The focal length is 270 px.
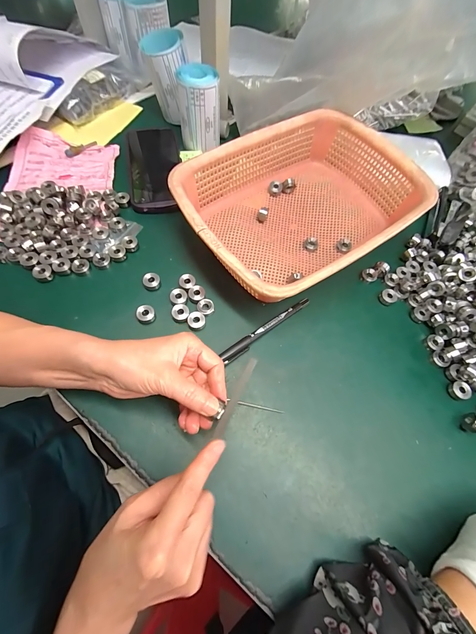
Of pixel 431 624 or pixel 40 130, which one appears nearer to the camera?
pixel 431 624

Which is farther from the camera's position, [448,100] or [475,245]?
[448,100]

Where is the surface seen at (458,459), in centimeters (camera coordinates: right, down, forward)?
(22.3, 14.4, 27.5)

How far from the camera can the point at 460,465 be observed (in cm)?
27.3

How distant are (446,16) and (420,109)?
27.8cm

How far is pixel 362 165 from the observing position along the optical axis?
399 millimetres

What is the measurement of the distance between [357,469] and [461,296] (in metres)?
0.241

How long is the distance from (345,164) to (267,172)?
0.407 ft

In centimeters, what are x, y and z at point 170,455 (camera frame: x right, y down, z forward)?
(-6.4, 13.0, 26.3)

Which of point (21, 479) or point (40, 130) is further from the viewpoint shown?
point (40, 130)

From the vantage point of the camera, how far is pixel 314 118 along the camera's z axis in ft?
1.247

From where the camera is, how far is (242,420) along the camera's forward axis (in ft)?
0.910

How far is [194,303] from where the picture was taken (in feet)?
1.069

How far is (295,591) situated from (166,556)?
0.131 meters

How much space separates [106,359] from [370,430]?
26.5cm

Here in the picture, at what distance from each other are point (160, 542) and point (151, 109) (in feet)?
2.028

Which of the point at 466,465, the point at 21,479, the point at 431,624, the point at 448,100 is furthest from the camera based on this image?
the point at 448,100

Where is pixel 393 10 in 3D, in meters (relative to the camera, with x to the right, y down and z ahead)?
(0.160, -0.315, 0.270)

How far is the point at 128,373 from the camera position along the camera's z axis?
0.724 ft

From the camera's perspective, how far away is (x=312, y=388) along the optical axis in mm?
298

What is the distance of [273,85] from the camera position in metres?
0.380

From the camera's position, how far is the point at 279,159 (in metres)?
0.403

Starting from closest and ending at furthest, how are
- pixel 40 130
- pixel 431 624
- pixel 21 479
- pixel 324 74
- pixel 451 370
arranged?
pixel 431 624 → pixel 21 479 → pixel 451 370 → pixel 324 74 → pixel 40 130
